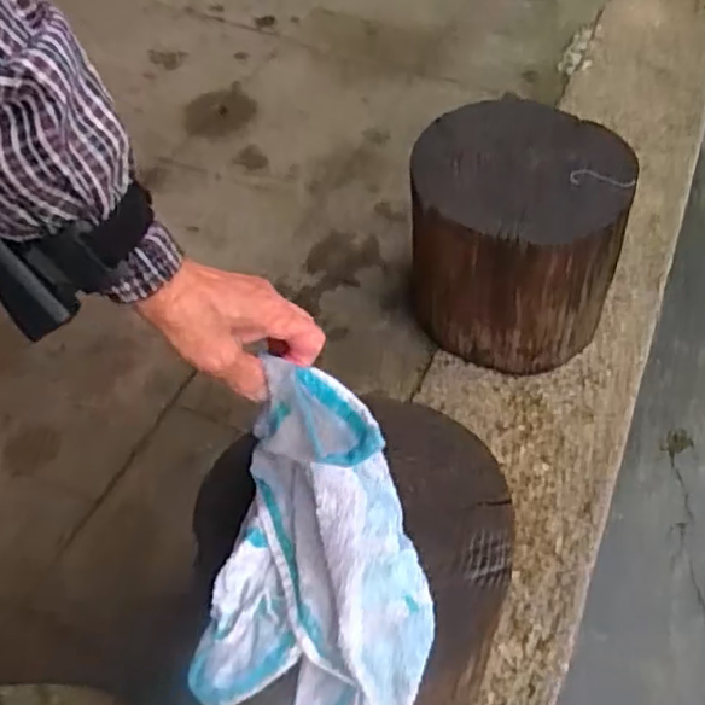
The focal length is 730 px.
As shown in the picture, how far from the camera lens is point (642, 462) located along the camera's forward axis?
985mm

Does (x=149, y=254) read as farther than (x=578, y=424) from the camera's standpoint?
No

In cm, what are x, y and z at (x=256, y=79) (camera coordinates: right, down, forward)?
(-19.2, -56.4, 155.4)

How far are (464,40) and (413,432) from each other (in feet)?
3.724

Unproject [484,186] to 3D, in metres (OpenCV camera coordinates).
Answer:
(0.155, -0.194, 0.842)

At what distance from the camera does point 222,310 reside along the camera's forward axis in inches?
16.70

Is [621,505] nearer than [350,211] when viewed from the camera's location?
Yes

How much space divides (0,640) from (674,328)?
39.71 inches

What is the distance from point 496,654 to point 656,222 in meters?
0.761

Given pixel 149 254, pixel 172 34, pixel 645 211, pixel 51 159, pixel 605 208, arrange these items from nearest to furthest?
pixel 51 159 < pixel 149 254 < pixel 605 208 < pixel 645 211 < pixel 172 34

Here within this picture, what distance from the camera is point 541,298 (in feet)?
2.859

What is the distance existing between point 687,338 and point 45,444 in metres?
0.959

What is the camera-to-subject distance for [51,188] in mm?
348

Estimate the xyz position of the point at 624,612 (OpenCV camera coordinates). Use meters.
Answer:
(0.335, 0.321, 0.859)

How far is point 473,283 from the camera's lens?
877mm

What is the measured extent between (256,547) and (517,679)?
1.213ft

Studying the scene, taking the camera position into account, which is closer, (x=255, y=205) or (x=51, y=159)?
(x=51, y=159)

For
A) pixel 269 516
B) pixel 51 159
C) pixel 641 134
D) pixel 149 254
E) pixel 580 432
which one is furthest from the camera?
pixel 641 134

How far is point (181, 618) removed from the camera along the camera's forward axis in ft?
2.665

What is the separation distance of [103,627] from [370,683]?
0.457 m

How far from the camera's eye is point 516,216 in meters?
0.820

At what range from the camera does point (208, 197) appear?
129.9cm

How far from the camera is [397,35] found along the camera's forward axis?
1.592m
